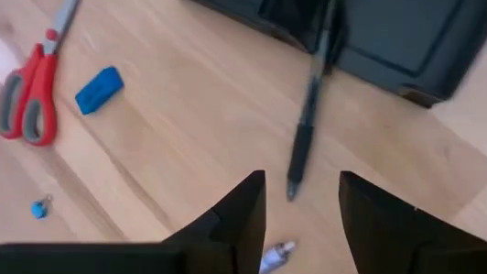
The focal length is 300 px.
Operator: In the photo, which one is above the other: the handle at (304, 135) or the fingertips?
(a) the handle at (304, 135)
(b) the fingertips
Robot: a
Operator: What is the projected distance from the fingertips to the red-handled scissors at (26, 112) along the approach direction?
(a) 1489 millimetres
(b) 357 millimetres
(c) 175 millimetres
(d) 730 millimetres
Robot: c
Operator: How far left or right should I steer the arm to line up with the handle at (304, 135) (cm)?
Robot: Right 1.1 centimetres
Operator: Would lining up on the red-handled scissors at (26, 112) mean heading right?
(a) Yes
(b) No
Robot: b
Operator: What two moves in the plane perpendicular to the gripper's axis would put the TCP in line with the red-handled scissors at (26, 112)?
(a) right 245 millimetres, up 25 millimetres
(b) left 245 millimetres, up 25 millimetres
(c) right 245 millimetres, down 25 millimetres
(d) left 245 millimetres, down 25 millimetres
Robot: d
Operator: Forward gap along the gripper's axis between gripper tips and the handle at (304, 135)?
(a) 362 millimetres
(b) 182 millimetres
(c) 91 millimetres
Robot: c
